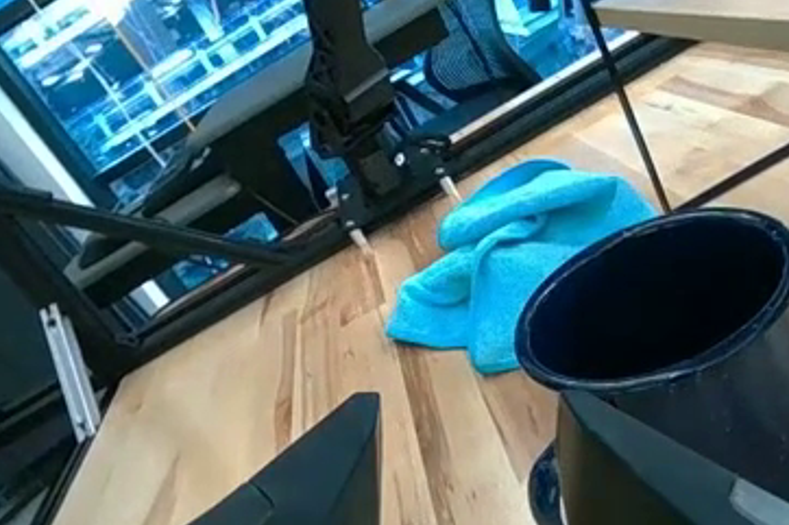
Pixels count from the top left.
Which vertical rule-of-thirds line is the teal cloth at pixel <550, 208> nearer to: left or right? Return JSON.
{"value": "right"}
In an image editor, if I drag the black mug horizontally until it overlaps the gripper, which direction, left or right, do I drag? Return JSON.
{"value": "left"}
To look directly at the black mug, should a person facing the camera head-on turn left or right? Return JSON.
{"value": "left"}
